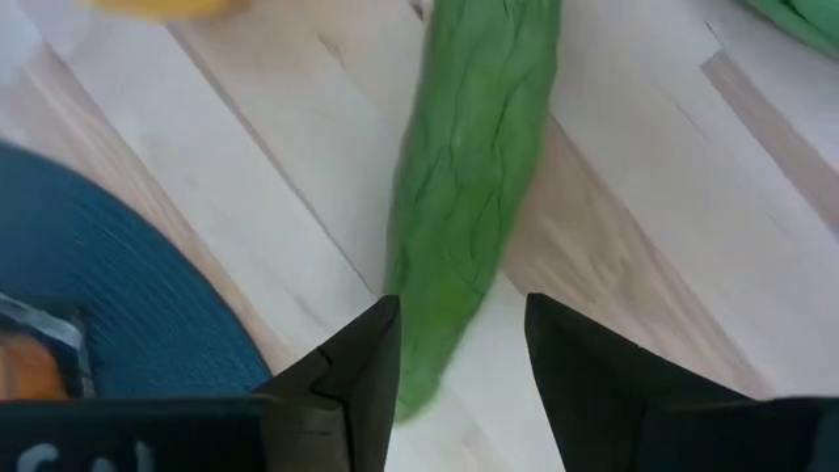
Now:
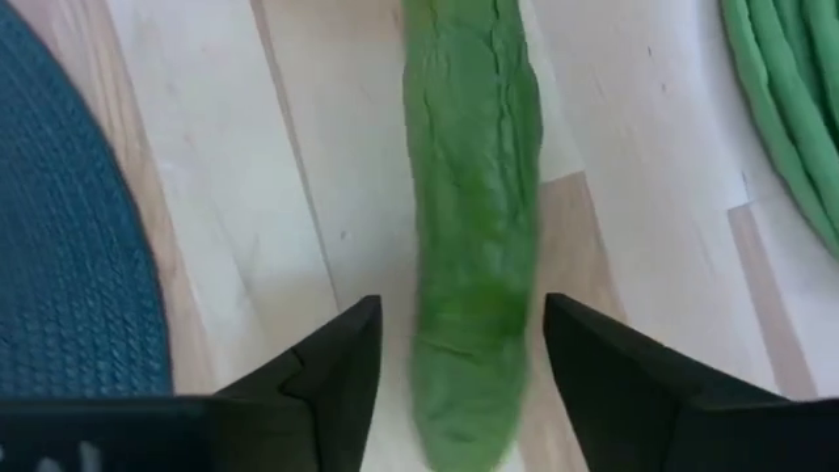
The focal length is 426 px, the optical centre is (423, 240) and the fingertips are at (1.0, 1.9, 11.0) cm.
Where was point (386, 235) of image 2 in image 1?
[387, 223]
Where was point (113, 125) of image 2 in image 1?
[164, 224]
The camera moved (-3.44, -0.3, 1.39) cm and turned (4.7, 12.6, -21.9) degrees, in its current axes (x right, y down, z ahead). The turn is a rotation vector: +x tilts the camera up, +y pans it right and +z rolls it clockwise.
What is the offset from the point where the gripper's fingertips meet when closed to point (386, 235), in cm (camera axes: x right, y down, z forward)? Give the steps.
Same point in image 1: (387, 223)
Lens distortion: small
With the camera's turn undone = (387, 223) rotated by (-4.7, -12.6, 21.9) degrees = (294, 226)
Parallax in x = 294 - 386 = -92 px
Pixels from centre = 294 - 423 = -129 px
Depth = (focal length * move right - pixels from centre * move ahead) / parallax = (426 * (-3.44) - (-129) * 1.39) / (-92) = (-1465.44 - (-179.31)) / (-92) = -1286.13 / (-92) = 14.0 cm
Right of the camera = (x - centre x) * depth / focal length = (386 - 423) * 14.0 / 426 = -1.2 cm
Down from the camera = (y - centre y) * depth / focal length = (235 - 240) * 14.0 / 426 = -0.2 cm
From the fingertips = (right, down, depth) - fingertips = (-1.2, -0.2, 14.0) - (1.0, 1.9, 11.0) = (-2.2, -2.1, 3.0) cm
Between the fingers? no
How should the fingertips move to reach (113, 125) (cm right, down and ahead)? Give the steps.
Same point in image 1: (164, 224)
Lens distortion: small
With the camera's turn undone = (164, 224) rotated by (-4.7, -12.6, 21.9) degrees = (43, 127)
Parallax in x = 43 - 113 = -70 px
Pixels from centre = 43 - 423 = -380 px
Depth = (focal length * move right - pixels from centre * move ahead) / parallax = (426 * (-3.44) - (-380) * 1.39) / (-70) = (-1465.44 - (-528.2)) / (-70) = -937.24 / (-70) = 13.4 cm
Right of the camera ~ -9.9 cm
Down from the camera ~ -3.7 cm
From the fingertips = (right, down, depth) - fingertips = (-9.9, -3.7, 13.4) - (1.0, 1.9, 11.0) = (-10.9, -5.6, 2.4) cm
Between the fingers? no
